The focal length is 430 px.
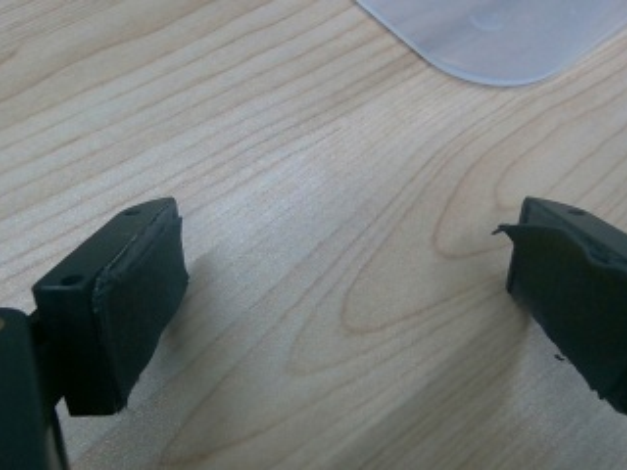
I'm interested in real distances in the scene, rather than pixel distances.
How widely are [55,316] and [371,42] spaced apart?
0.387ft

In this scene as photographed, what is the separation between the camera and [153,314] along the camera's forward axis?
77mm

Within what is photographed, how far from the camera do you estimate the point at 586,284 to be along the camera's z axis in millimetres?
70

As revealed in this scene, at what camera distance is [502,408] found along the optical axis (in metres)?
0.091

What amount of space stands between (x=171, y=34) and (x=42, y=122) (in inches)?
1.89

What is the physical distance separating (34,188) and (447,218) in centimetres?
11.0

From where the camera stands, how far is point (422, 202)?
111mm

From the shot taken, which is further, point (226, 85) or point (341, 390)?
point (226, 85)

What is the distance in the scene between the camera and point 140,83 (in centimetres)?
12.9

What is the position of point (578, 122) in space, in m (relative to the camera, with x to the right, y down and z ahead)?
(0.077, -0.033, 0.122)

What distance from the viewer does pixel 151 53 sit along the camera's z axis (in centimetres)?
13.3

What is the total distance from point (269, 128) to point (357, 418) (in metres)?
0.079

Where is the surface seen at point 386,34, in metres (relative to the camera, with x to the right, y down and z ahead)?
(0.024, -0.065, 0.136)

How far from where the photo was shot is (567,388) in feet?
0.305

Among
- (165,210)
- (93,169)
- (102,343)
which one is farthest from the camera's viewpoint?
(93,169)

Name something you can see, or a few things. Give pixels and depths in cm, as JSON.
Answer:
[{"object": "box", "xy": [510, 34], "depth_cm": 13.5}]

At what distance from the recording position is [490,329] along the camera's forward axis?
98 millimetres

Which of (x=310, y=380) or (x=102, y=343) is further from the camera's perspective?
(x=310, y=380)
